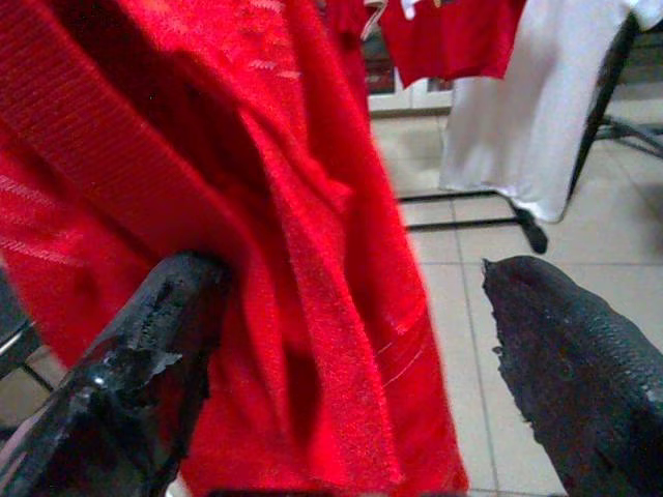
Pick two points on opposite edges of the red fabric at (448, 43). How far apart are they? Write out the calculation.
Real span: about 25.6 cm
Endpoints: (386, 43), (512, 43)
Apparent span = 512 - 386 = 126 px
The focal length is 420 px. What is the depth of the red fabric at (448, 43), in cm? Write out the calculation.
Distance from the camera = focal length * real span / apparent span = 420 * 25.6 / 126 = 85.3 cm
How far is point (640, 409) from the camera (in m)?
0.054
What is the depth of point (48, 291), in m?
0.086
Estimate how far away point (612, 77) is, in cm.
86.6
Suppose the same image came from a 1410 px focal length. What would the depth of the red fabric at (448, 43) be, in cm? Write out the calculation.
Distance from the camera = focal length * real span / apparent span = 1410 * 25.6 / 126 = 286.5 cm
